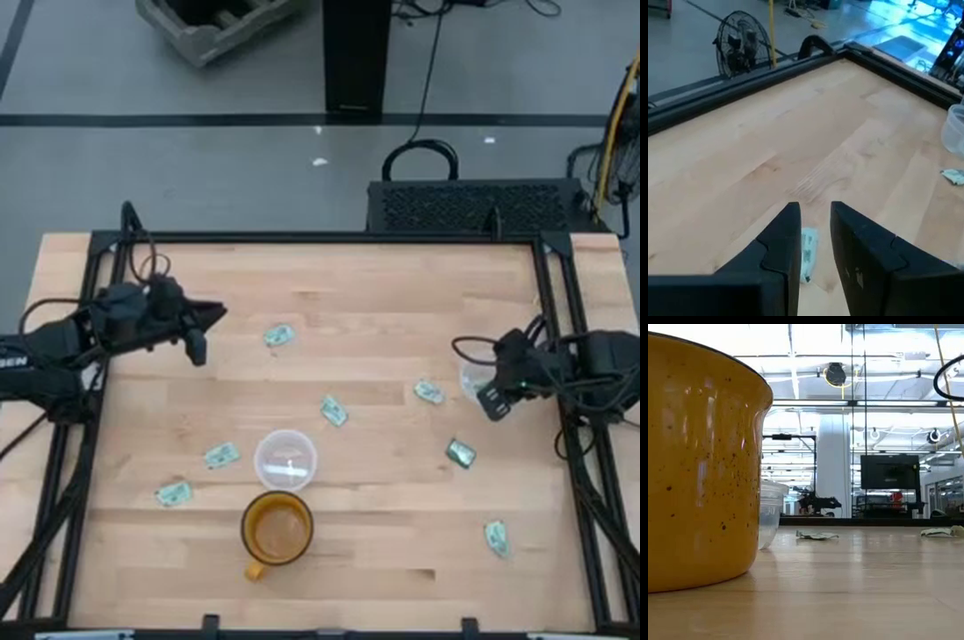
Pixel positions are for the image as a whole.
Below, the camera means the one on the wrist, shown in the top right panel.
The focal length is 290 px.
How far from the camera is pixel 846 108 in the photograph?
502 mm

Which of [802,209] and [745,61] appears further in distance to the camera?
[745,61]

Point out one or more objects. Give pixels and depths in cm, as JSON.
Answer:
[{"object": "packet", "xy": [808, 251], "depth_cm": 26.1}]

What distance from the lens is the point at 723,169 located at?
308mm

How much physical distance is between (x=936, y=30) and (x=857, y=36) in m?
1.663

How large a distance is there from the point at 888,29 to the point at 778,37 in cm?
233.5

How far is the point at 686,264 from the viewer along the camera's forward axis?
0.220 meters

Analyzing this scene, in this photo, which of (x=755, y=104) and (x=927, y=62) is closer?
(x=755, y=104)

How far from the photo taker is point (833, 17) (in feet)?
14.595

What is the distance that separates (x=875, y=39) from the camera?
13.491 feet

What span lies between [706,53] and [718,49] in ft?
2.173

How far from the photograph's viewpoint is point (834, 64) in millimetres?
646

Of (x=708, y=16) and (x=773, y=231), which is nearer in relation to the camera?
(x=773, y=231)

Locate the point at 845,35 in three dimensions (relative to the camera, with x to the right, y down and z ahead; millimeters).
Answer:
(518, -1646, 3877)

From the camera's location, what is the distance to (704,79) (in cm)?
204.3

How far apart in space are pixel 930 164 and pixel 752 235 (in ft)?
1.018

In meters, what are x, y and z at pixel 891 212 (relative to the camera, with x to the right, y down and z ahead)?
(0.100, 0.065, 0.340)

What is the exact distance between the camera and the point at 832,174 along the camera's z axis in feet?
1.177
